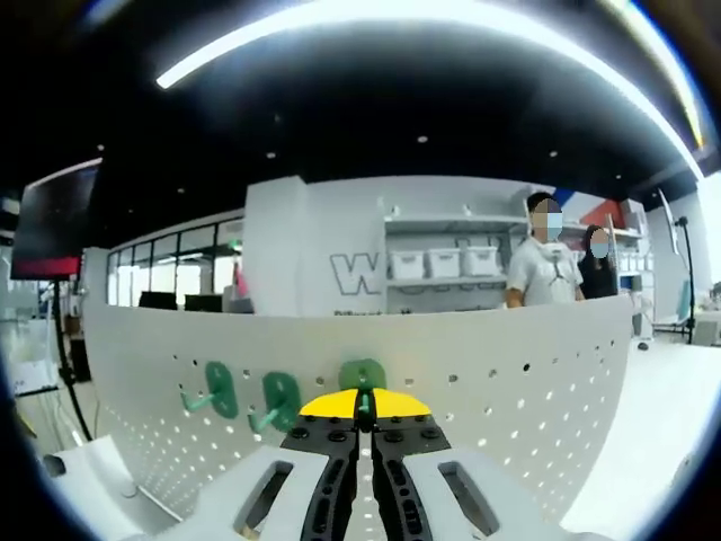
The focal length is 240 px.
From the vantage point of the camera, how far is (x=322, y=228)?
2.792 meters

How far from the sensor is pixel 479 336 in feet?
0.410

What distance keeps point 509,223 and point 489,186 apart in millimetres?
770

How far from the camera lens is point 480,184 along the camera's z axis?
8.544 feet

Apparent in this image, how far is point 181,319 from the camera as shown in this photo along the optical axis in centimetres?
14.3

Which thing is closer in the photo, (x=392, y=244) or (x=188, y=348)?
(x=188, y=348)

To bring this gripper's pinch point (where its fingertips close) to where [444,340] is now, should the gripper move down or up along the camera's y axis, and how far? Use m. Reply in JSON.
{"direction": "up", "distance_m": 0.020}

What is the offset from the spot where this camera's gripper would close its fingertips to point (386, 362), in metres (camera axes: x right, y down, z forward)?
(0.001, -0.009, 0.001)

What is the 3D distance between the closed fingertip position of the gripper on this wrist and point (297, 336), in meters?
0.055

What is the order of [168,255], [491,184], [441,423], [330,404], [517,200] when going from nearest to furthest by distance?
[330,404]
[441,423]
[517,200]
[491,184]
[168,255]

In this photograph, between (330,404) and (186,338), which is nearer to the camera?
(330,404)

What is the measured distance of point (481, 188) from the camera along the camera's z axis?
2598 millimetres

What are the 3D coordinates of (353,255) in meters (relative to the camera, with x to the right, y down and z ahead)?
(-0.138, -0.271, 2.729)

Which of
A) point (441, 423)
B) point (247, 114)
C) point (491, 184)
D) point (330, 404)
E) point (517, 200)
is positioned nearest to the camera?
point (330, 404)

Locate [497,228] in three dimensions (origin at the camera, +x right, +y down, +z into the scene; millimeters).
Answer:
(1446, -556, 2292)

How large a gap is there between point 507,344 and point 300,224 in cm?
279.7

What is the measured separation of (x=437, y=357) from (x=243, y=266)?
293.5 centimetres

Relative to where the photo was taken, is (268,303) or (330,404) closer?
(330,404)

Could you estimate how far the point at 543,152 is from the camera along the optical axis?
1961 millimetres

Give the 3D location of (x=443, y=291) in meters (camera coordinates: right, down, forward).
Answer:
(0.852, 0.135, 2.515)

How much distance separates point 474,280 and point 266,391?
6.708 feet

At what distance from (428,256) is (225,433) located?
201.0 centimetres

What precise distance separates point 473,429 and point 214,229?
439.6 centimetres

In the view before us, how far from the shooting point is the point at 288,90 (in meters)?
1.489

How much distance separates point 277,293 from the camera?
2.606 metres

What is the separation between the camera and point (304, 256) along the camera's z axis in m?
2.758

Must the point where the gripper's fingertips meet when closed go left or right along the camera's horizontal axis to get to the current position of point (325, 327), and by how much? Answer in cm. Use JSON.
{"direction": "left", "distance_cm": 3.4}
